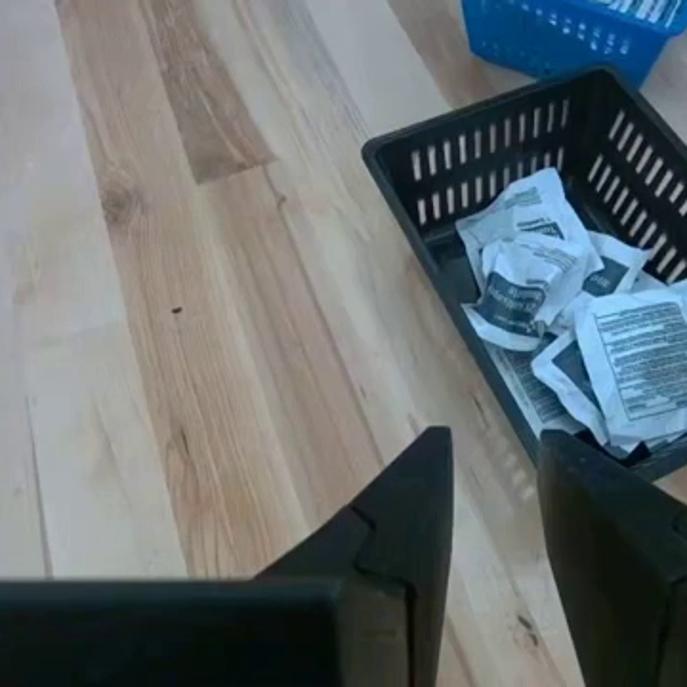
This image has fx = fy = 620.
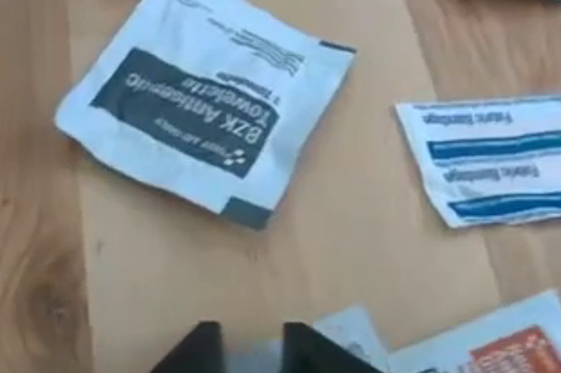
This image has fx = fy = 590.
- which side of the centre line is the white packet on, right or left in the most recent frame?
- left
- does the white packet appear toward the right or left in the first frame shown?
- right
